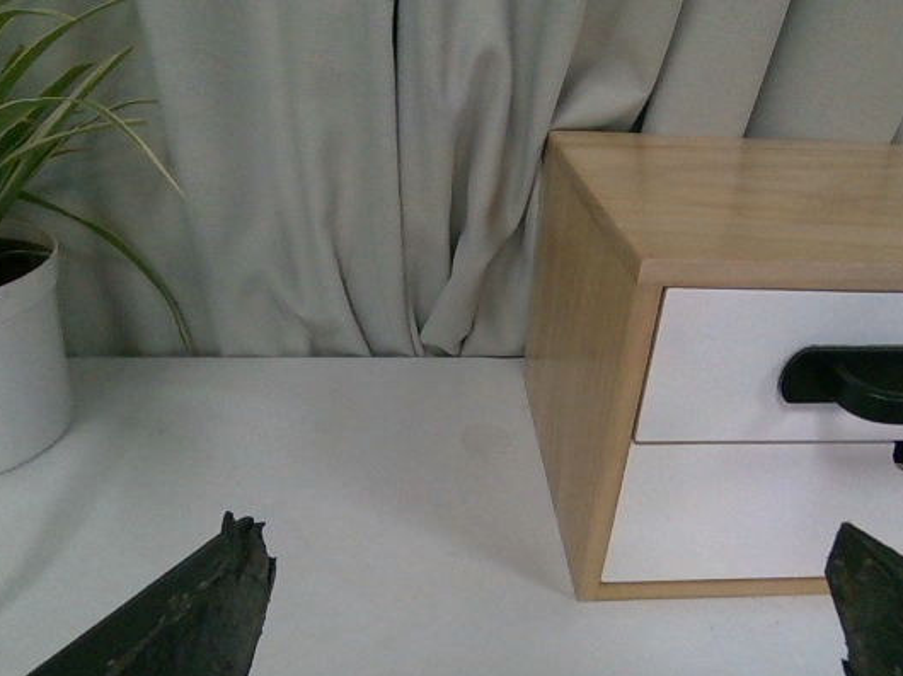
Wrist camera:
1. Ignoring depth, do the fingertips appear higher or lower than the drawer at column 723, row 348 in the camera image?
Lower
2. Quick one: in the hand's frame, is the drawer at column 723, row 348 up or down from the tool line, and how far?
56 millimetres down
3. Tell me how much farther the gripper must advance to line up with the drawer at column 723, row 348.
195 millimetres
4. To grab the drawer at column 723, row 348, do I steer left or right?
Right
